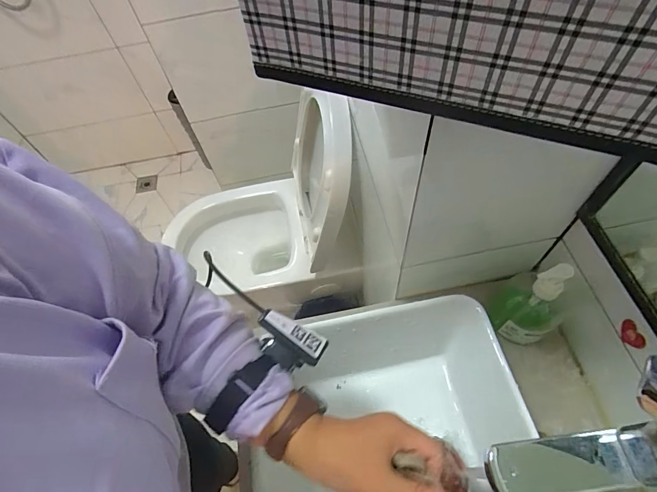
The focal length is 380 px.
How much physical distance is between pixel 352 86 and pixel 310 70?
1.23 inches

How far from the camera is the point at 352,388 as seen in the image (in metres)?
0.527

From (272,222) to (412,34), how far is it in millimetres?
1054

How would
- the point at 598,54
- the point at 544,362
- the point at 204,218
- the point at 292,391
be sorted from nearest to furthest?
the point at 598,54 → the point at 292,391 → the point at 544,362 → the point at 204,218

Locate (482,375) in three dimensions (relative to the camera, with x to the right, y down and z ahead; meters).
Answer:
(0.192, 0.160, 0.469)

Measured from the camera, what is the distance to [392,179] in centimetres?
79.7

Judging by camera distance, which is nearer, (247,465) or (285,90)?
(247,465)

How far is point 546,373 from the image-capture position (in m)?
0.535

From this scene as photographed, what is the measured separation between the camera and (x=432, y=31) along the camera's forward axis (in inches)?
8.03

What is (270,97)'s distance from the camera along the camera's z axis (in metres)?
1.106

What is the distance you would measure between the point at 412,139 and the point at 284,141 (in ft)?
2.260

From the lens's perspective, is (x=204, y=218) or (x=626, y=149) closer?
(x=626, y=149)

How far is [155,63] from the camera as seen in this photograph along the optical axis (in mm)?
1388

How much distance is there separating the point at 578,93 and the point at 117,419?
1.042ft

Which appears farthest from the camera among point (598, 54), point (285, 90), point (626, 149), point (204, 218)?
point (204, 218)

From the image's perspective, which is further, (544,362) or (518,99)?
(544,362)

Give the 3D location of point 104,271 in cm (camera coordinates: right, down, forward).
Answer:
(-15.6, 1.8, 26.3)

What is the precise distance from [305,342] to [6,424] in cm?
22.7

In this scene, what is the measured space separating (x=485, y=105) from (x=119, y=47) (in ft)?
4.980

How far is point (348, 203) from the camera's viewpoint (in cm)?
91.6

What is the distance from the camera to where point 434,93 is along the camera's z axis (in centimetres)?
23.4

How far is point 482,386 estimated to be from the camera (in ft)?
1.531

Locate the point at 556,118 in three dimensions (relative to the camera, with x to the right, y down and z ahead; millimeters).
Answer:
(131, -73, 216)
